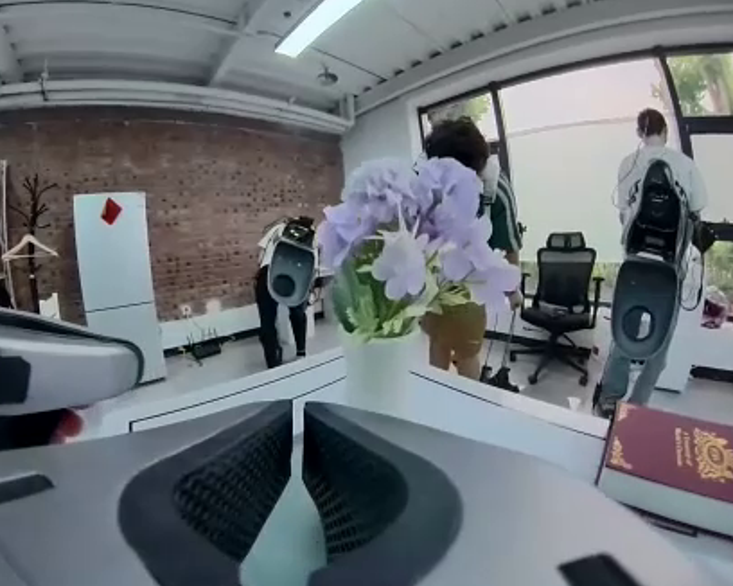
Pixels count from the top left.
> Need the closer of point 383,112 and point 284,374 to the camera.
point 284,374
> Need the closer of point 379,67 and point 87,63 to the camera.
point 87,63
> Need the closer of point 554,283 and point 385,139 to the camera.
point 554,283
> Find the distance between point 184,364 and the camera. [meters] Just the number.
2.05
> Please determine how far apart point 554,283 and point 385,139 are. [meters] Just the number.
2.31
